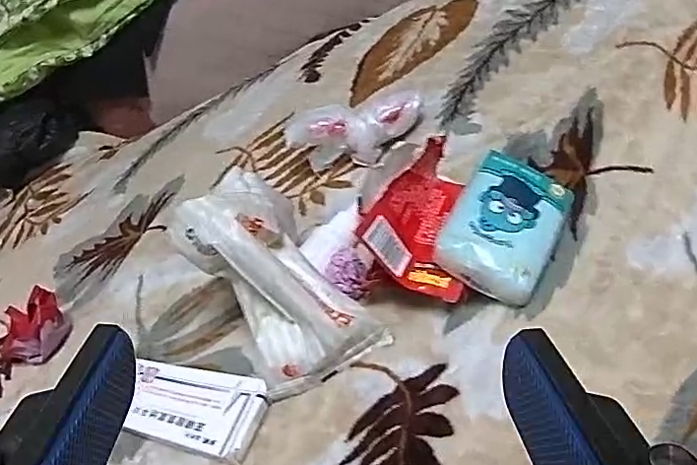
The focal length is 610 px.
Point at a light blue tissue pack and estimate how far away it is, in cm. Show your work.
Pixel: (507, 228)
Edges: (455, 202), (551, 255)
Apparent span = sqrt((551 - 455)^2 + (255 - 202)^2) = 110 px
Actual span: about 5.7 cm
Depth = focal length * actual span / apparent span = 610 * 5.7 / 110 = 31.6 cm
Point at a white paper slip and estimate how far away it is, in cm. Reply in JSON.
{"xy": [197, 410], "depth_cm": 31.5}
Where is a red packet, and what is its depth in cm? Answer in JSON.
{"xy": [413, 228], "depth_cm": 32.8}
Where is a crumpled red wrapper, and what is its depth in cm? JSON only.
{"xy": [34, 326], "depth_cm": 42.2}
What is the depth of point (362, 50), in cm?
60.1
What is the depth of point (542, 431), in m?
0.093
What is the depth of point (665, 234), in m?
0.270
